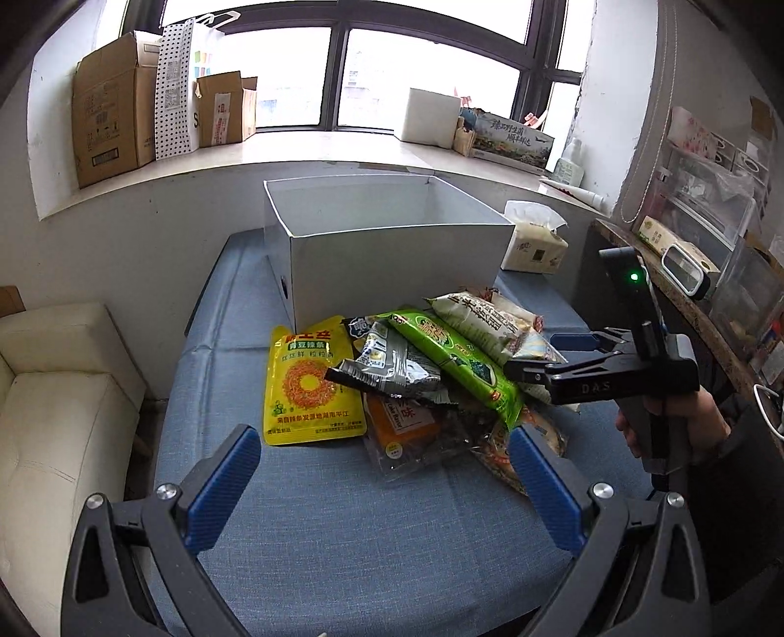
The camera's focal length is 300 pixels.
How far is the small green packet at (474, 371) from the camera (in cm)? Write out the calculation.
Actual size ≈ 13.9 cm
Opposite edges: (404, 310), (520, 411)
Size in pixels = sqrt((520 - 404)^2 + (411 - 310)^2) = 154 px
Depth = focal length * actual size / size in pixels = 300 * 13.9 / 154 = 27.1 cm
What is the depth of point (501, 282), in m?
0.473
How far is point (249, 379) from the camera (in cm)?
27.3
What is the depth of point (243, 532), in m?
0.173
